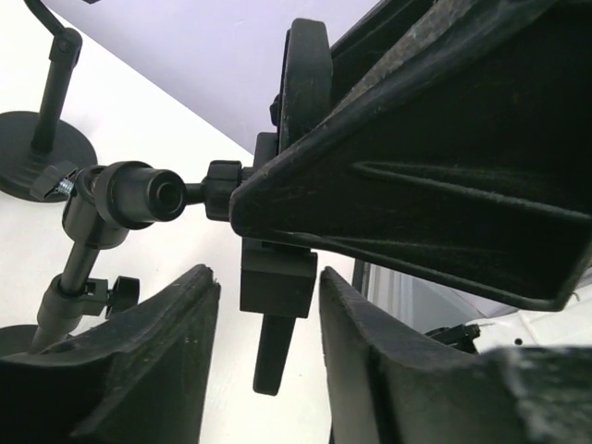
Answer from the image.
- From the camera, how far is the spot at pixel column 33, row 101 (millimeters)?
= 447
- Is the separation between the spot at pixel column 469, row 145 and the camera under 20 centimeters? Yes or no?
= Yes
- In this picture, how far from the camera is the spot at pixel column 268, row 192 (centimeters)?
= 10
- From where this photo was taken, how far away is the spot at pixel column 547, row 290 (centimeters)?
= 8
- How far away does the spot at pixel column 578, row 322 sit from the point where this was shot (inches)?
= 14
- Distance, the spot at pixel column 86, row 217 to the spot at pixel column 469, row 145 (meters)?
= 0.14
